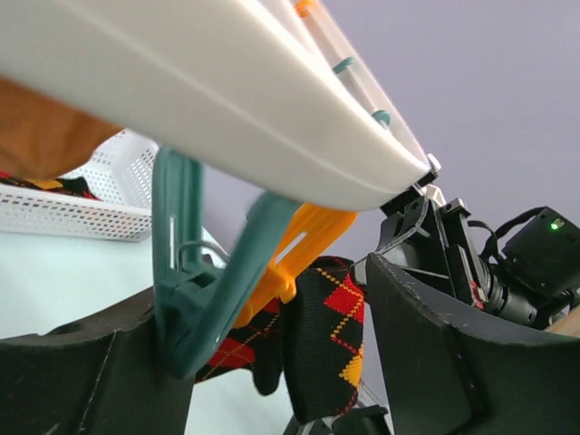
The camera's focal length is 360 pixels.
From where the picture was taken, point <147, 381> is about 8.7 centimeters away.
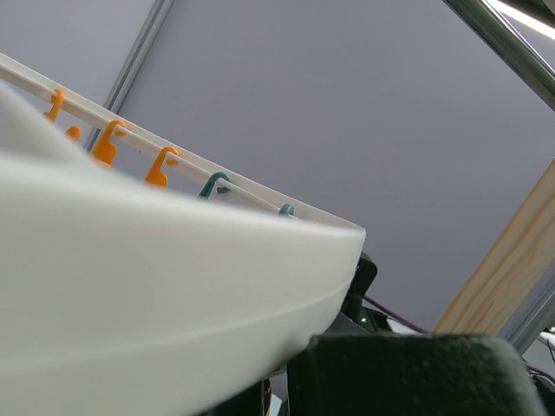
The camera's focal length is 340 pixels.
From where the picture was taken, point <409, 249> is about 68.4 centimeters away.
